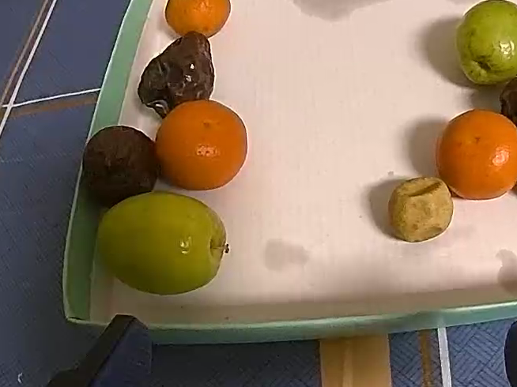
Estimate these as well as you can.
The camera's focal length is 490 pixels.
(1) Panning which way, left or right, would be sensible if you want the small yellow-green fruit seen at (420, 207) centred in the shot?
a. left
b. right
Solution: b.
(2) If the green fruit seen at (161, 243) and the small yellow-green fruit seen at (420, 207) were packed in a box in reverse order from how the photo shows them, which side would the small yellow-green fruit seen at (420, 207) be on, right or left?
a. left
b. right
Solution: a.
